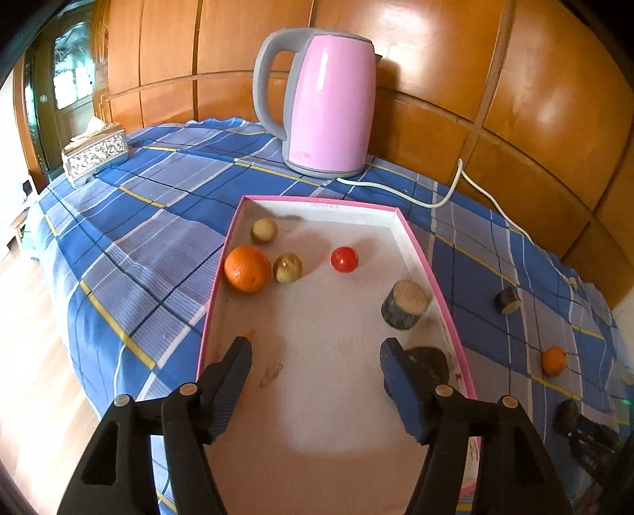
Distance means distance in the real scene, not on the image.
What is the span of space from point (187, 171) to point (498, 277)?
1.737ft

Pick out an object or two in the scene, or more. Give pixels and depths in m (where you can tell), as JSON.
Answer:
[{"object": "red ball-shaped fruit", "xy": [344, 260], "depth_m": 0.221}, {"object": "cut brown chunk", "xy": [405, 304], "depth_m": 0.185}, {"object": "tissue box", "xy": [95, 153]}, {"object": "pink-rimmed box", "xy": [420, 254], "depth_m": 0.229}, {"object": "pink kettle", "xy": [331, 103], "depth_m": 0.277}, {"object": "orange", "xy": [247, 269], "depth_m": 0.182}]

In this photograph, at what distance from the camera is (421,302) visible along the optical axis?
0.189 metres

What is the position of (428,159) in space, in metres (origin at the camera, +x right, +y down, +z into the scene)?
(0.241, -0.248, 0.434)

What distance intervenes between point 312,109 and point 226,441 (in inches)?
15.09

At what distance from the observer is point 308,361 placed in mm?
172

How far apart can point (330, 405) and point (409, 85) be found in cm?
53.6

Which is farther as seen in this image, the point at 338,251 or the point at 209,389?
the point at 338,251

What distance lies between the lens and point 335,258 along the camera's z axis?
0.223 metres

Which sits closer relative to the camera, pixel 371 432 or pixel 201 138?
pixel 371 432

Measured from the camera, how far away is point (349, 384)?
6.47 inches

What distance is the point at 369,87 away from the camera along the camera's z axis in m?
0.273

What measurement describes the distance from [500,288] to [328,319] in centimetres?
25.9

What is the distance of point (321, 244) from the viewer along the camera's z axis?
25.8 cm

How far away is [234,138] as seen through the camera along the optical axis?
0.472m

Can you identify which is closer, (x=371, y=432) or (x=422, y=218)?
(x=371, y=432)

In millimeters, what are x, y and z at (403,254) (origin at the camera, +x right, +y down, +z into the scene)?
(99, -24, 259)

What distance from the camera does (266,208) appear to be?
0.871 feet
